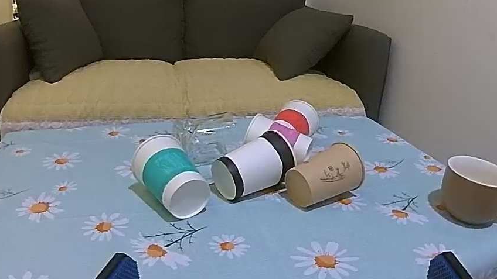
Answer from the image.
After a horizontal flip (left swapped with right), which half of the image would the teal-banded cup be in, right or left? right
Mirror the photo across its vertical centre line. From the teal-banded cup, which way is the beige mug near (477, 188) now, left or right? left
